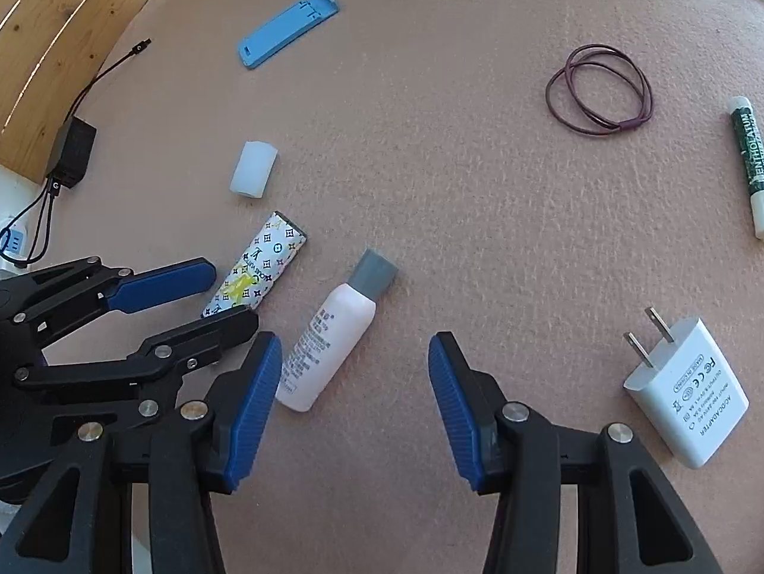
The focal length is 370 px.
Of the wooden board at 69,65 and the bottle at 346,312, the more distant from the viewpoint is the wooden board.
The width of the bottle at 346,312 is 0.02 m.
